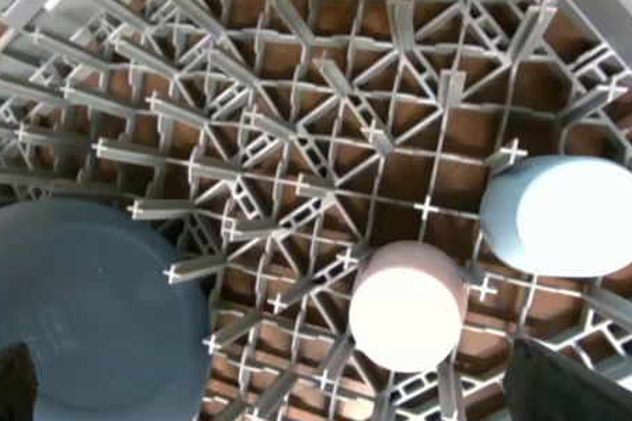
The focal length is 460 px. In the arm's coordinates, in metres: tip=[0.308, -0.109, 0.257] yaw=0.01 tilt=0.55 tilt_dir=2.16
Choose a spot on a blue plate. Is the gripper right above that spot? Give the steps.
Blue plate: pixel (45, 278)
Going straight down, the gripper lands at: (370, 284)
Error right in the image ~ -0.182 m
Error up in the image ~ 0.001 m
Image right, in the arm's axes = (cos(yaw), sin(yaw)) = (cos(0.01), sin(0.01)) = (1.000, 0.010)
Image up, in the arm's axes = (-sin(yaw), cos(yaw)) = (-0.010, 1.000)
Move = error right * image right + error up * image up = -0.182 * (1.000, 0.010) + 0.001 * (-0.010, 1.000) = (-0.182, -0.001) m
New position = tip + move = (0.308, -0.109) + (-0.182, -0.001) = (0.126, -0.110) m
Length of the move = sqrt((-0.182)**2 + (-0.001)**2) = 0.182 m
Lined up (within 0.02 m)? 0.182 >= 0.02, so no
